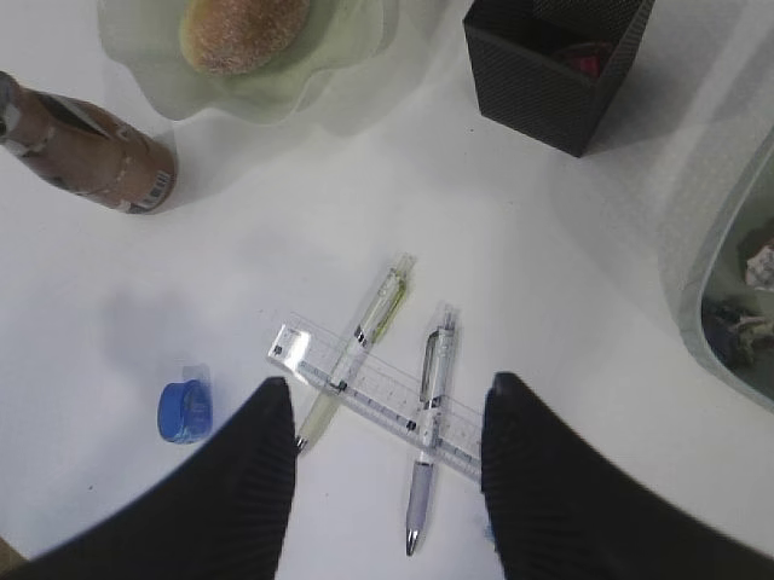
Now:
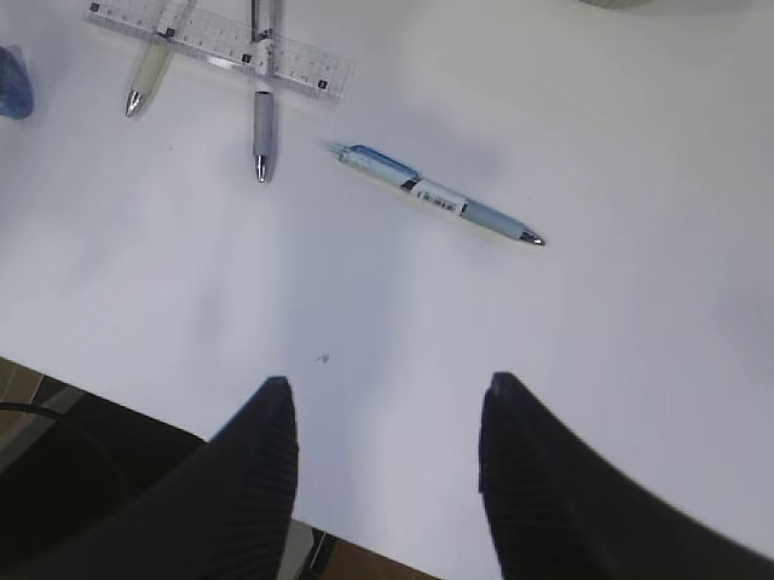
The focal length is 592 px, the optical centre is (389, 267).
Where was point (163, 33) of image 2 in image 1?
[336, 385]
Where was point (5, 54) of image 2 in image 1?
[194, 387]
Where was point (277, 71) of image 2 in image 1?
[441, 443]
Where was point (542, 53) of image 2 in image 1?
[746, 475]
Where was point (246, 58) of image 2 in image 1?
[411, 425]
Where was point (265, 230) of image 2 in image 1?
out of view
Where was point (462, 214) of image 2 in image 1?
out of view
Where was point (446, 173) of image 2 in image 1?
out of view
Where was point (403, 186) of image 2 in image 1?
out of view
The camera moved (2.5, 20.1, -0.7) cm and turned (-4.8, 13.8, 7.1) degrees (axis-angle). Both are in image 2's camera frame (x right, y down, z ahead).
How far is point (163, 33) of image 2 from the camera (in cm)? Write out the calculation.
Match in image 1: (336, 385)
Lens distortion: small
With the camera's turn undone = (336, 385) rotated by (4.8, -13.8, -7.1) degrees = (201, 353)
Disparity in y = 353 − 33 = 320 px
Pixels from centre = 353 − 267 = 86 px
Depth = (focal length × move down − pixels from centre × move ahead) ÷ disparity = (592 × 20.1 − 86 × (-0.7)) ÷ 320 = (11899.2 − (-60.2)) ÷ 320 = 11959.4 ÷ 320 = 37.4 cm
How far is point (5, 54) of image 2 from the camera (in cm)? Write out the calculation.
Match in image 1: (194, 387)
Lens distortion: small
With the camera's turn undone = (194, 387) rotated by (4.8, -13.8, -7.1) degrees = (40, 382)
Disparity in y = 382 − 54 = 328 px
Pixels from centre = 382 − 267 = 115 px
Depth = (focal length × move down − pixels from centre × move ahead) ÷ disparity = (592 × 20.1 − 115 × (-0.7)) ÷ 328 = (11899.2 − (-80.5)) ÷ 328 = 11979.7 ÷ 328 = 36.5 cm
